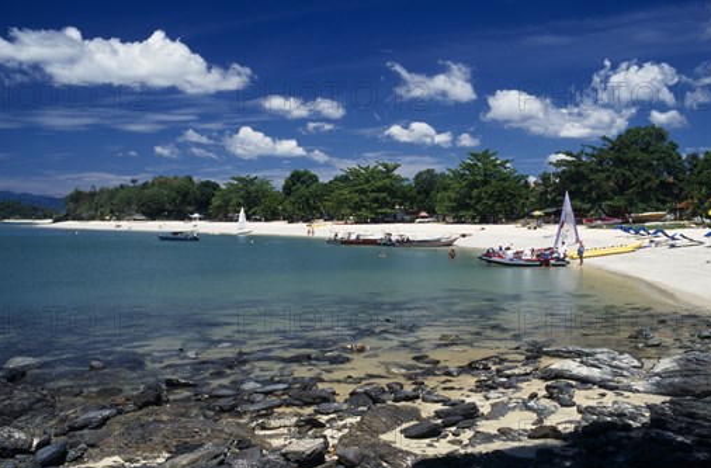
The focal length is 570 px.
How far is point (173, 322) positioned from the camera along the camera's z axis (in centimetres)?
2427

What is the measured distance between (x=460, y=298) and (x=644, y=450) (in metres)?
21.2

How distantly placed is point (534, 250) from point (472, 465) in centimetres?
4197

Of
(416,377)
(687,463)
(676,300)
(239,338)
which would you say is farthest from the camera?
(676,300)

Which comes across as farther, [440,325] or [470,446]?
[440,325]

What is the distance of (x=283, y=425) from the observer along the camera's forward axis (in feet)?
35.6

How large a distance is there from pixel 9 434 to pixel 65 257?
63279 millimetres

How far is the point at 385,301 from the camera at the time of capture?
29.5 m

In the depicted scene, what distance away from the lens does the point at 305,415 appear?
11.5m

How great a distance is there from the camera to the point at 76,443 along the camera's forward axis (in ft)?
33.4

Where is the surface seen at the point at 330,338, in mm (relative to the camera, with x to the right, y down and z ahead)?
(-865, 3696, 20137)

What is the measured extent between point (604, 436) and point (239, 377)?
30.5ft

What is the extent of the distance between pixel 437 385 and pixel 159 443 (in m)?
6.43

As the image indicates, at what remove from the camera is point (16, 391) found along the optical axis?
518 inches

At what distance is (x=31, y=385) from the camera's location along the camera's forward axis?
1474cm

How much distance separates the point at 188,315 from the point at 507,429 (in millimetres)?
19176

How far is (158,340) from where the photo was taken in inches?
803

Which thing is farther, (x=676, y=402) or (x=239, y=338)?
(x=239, y=338)

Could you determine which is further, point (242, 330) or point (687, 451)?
point (242, 330)

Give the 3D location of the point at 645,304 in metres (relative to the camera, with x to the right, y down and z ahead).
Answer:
(13.56, 3.29, 26.03)

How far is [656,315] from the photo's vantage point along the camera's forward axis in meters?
22.9

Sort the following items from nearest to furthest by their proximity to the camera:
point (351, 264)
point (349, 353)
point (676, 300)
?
point (349, 353) → point (676, 300) → point (351, 264)

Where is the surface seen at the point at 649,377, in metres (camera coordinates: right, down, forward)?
(6.66, 3.25, 12.58)
